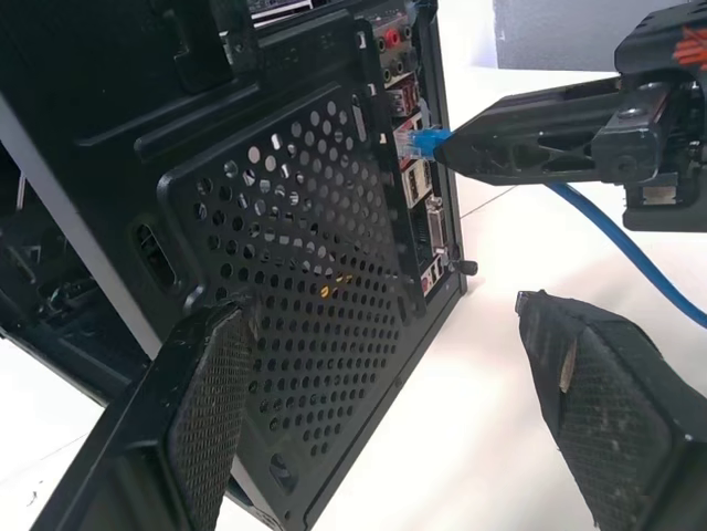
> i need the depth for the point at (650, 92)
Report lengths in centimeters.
12
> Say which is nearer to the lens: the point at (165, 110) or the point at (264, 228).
point at (165, 110)
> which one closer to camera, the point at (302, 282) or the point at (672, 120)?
point at (672, 120)
